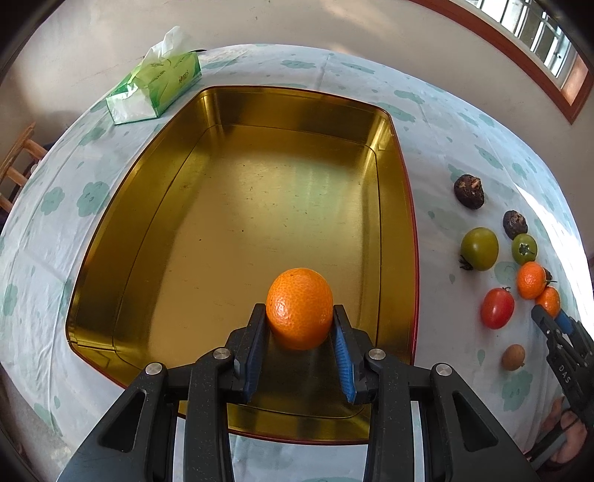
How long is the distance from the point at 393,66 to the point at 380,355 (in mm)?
778

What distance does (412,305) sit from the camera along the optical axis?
95mm

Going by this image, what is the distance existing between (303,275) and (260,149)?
0.138m

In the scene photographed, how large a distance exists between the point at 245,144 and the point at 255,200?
71 mm

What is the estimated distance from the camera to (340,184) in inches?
7.18

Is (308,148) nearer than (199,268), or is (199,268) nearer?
(199,268)

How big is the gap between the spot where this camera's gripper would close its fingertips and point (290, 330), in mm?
32

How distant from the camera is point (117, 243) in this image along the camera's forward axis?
0.114 m

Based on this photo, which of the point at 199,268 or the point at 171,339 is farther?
the point at 199,268

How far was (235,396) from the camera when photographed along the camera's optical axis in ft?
0.207

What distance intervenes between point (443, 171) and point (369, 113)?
0.116 metres

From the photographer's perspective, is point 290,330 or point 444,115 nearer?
point 290,330

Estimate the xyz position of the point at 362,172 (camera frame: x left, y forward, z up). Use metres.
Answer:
(-0.058, 0.191, 0.070)

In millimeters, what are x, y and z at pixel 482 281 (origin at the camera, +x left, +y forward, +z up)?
(-167, 156, -27)

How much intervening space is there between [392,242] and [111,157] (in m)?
0.302

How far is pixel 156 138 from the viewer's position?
0.421 ft

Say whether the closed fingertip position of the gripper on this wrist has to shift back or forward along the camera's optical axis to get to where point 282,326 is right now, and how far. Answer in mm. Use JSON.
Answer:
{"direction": "back", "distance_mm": 31}

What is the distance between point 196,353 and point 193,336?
1.1cm

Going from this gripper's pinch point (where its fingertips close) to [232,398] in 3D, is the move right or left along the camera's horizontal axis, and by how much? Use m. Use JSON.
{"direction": "left", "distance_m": 0.022}

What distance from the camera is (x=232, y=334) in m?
0.090

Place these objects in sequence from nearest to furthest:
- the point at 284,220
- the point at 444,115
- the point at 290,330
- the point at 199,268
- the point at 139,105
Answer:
1. the point at 290,330
2. the point at 199,268
3. the point at 284,220
4. the point at 139,105
5. the point at 444,115

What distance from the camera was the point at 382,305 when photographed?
137 mm

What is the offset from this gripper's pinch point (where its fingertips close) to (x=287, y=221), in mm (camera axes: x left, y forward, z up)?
(7, 32, 56)

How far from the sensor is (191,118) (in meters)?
0.163

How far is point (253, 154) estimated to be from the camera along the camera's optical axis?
0.189 metres

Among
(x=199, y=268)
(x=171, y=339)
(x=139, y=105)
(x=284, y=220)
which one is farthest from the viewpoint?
(x=139, y=105)

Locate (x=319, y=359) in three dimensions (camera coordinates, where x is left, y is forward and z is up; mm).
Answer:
(-13, 124, -64)
